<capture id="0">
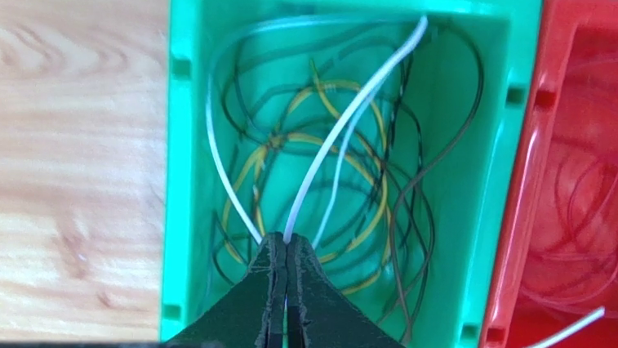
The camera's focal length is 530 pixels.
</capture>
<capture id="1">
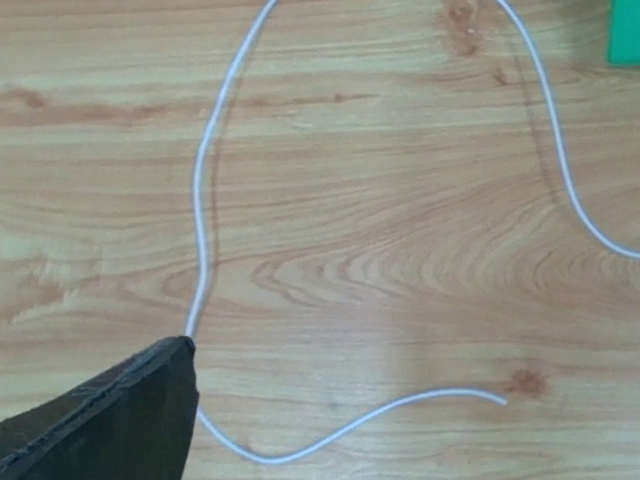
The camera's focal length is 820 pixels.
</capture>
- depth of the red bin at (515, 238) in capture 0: 19.1 centimetres
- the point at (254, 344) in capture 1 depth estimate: 38.1 centimetres
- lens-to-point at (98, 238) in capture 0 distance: 26.7 centimetres
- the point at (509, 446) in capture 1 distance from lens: 35.5 centimetres
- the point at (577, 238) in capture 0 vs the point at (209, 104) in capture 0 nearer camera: the point at (209, 104) in capture 0
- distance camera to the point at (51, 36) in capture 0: 24.2 centimetres
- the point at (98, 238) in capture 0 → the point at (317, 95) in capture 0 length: 13.3 centimetres
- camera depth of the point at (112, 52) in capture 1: 41.1 centimetres
